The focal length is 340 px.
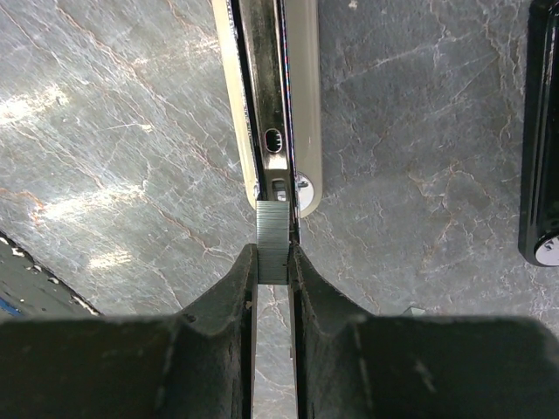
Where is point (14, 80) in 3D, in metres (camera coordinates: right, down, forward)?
(-0.108, -0.053, 0.138)

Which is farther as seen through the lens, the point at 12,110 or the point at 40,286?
the point at 40,286

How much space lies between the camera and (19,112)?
0.147 m

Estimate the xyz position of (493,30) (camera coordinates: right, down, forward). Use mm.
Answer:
(75, -63, 118)

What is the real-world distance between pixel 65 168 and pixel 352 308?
0.514ft

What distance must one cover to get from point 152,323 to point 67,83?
14.1 cm

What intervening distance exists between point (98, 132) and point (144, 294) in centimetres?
13.4

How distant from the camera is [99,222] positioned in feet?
0.637

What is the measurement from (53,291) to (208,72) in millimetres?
209

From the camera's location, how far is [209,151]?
0.158 metres

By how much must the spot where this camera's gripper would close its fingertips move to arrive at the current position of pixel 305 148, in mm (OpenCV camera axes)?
(14, -45, 1)

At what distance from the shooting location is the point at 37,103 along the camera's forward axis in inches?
5.68

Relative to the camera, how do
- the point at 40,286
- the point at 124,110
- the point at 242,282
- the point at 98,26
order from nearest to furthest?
1. the point at 242,282
2. the point at 98,26
3. the point at 124,110
4. the point at 40,286

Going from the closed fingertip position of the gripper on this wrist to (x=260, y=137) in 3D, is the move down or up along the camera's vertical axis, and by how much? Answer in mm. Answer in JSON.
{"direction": "up", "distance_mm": 43}

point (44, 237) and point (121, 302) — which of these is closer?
point (44, 237)

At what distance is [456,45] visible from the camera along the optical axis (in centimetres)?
12.2

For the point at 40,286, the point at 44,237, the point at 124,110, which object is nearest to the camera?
the point at 124,110

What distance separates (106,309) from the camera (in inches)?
10.30

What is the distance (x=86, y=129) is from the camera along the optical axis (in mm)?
152

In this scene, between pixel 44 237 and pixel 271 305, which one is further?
pixel 271 305

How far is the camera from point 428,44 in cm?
12.2

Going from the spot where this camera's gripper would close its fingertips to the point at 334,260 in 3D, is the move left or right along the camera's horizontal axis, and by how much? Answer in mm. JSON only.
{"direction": "right", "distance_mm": 37}

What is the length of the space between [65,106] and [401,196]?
160 millimetres

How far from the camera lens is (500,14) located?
4.50 inches

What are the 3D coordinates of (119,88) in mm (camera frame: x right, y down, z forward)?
(-65, -50, 138)

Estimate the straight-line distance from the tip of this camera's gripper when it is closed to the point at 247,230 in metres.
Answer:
0.047

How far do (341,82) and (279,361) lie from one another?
265 mm
